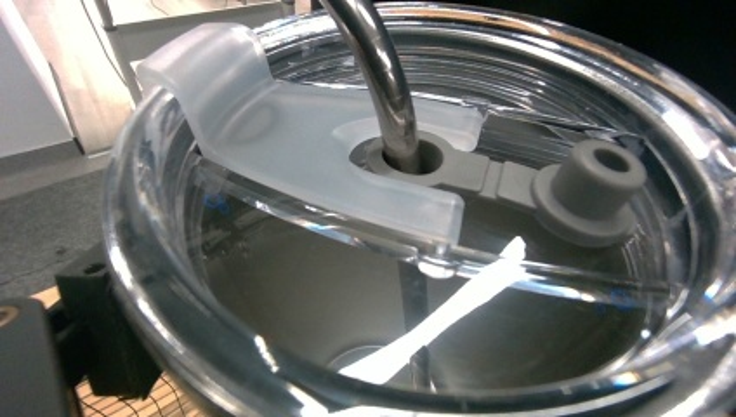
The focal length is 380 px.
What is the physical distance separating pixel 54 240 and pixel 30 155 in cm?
42.2

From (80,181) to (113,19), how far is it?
0.64 m

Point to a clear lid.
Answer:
[330,164]

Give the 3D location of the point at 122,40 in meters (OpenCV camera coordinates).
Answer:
(-0.955, -0.652, 1.451)

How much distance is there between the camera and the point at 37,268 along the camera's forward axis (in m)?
1.08

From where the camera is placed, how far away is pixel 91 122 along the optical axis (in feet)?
5.21

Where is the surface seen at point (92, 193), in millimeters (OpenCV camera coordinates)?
(-957, -53, 1299)

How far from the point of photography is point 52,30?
5.585ft

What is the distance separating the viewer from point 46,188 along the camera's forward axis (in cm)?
130.4

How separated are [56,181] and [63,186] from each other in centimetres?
4.4

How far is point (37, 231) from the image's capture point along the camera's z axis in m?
1.17

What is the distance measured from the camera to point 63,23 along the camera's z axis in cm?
170.5

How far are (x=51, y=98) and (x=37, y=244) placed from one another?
53.3 centimetres

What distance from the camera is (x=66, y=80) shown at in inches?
71.42

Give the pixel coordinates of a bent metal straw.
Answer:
[384, 79]

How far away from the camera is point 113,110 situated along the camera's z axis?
167.3 cm
